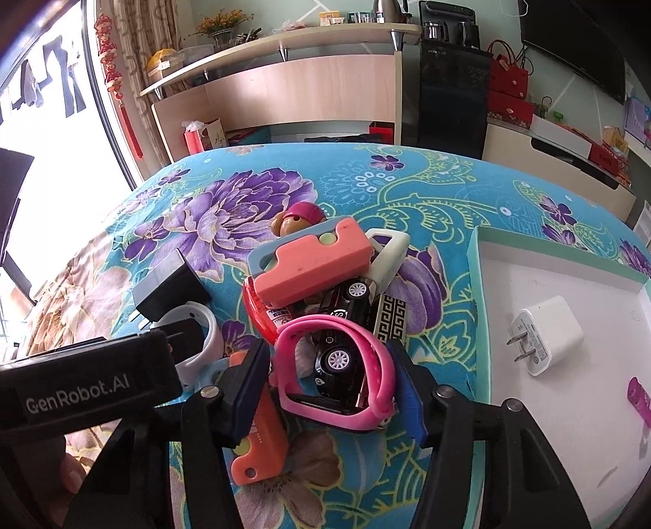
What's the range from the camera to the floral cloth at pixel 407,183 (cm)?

Approximately 25.3cm

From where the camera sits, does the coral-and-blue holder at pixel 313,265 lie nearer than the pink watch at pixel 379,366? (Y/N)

N

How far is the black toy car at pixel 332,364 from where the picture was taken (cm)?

Approximately 11.1cm

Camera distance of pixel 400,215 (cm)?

Approximately 22.2cm

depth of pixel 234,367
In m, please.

Approximately 0.091m

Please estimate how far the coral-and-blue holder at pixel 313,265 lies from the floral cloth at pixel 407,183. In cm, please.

Approximately 18.4cm

